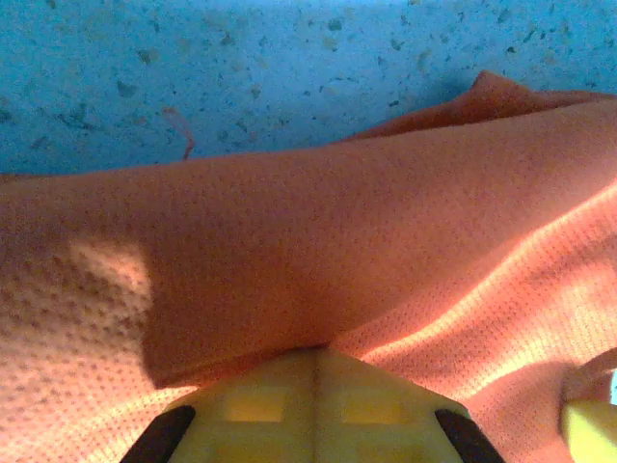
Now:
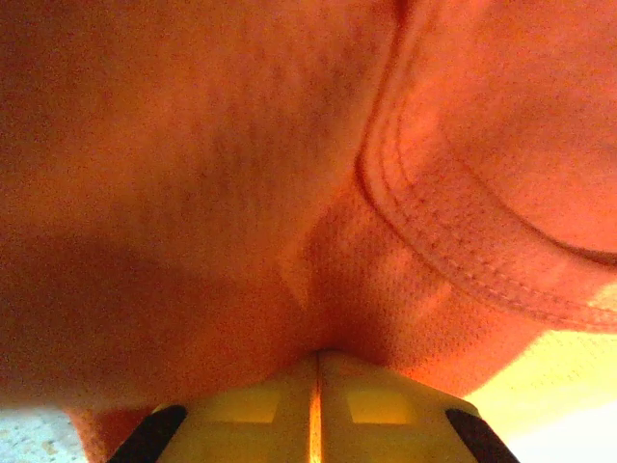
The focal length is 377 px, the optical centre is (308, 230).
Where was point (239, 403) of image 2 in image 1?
on the gripper
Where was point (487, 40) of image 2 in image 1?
out of view
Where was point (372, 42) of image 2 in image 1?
out of view
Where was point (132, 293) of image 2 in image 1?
out of view
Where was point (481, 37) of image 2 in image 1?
out of view
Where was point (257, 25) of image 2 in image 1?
out of view
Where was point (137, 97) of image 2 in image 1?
out of view
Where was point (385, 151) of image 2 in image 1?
out of view
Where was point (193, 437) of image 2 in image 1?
on the gripper
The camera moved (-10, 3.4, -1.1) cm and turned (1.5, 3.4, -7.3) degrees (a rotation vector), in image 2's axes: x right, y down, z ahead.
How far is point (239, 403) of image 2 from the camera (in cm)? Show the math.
In image 1: it moves with the camera, so can't triangulate
Depth by eye: about 6.7 cm
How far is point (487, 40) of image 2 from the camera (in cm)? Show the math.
In image 1: out of view, so can't triangulate
Depth by eye: about 7.5 cm
